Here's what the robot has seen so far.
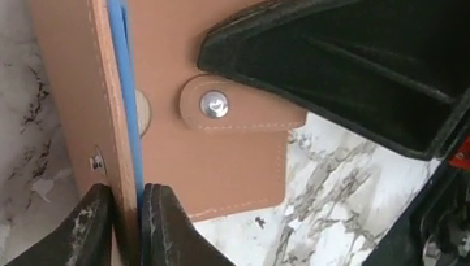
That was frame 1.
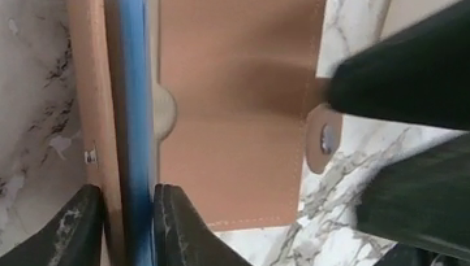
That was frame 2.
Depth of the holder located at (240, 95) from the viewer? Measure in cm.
21.0

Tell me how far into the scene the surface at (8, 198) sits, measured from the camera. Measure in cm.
17.7

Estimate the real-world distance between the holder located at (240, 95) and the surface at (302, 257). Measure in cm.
14.5

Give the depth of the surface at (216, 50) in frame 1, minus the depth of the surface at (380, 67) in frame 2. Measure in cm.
3.8

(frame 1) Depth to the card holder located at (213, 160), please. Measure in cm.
21.4

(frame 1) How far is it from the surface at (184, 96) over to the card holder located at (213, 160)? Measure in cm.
3.0

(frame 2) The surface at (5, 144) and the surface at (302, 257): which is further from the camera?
surface at (302, 257)

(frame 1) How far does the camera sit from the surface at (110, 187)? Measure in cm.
13.5

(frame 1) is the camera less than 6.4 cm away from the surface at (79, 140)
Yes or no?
no

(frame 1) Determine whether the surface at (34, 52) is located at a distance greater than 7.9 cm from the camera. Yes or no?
yes

